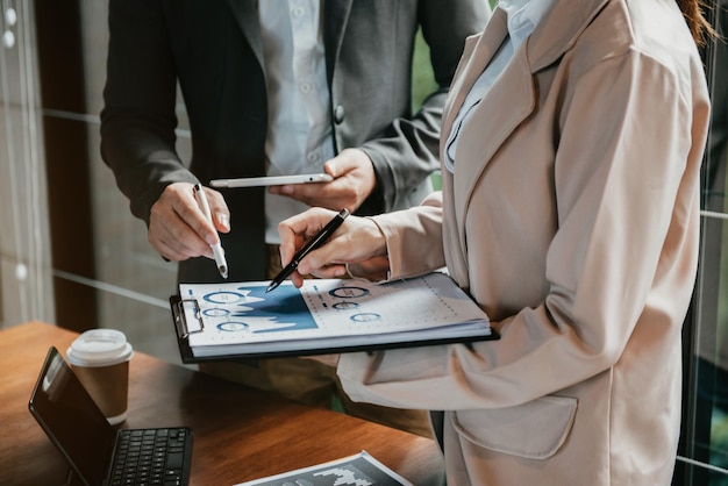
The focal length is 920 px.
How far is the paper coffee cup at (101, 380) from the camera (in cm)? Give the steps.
Edge pixels: (72, 341), (125, 419)
Actual span ≈ 14.7 cm
Span in pixels = √((125 - 72)² + (419 - 341)²) = 94 px
Depth = focal length × actual span / span in pixels = 920 × 14.7 / 94 = 143.9 cm
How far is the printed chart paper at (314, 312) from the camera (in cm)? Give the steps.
Edge pixels: (174, 324), (478, 306)
Actual span ≈ 36.1 cm
Span in pixels = √((478 - 174)² + (324 - 306)²) = 305 px
Depth = focal length × actual span / span in pixels = 920 × 36.1 / 305 = 108.9 cm
